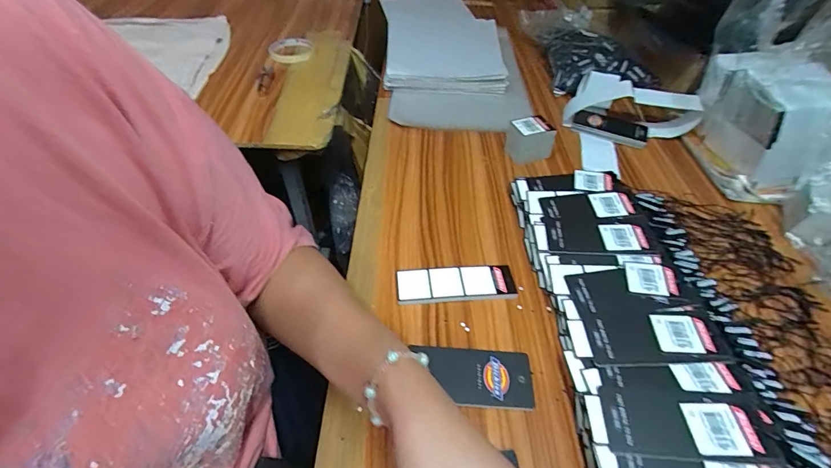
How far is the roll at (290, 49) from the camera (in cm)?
75.5
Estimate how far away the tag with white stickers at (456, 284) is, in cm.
39.8
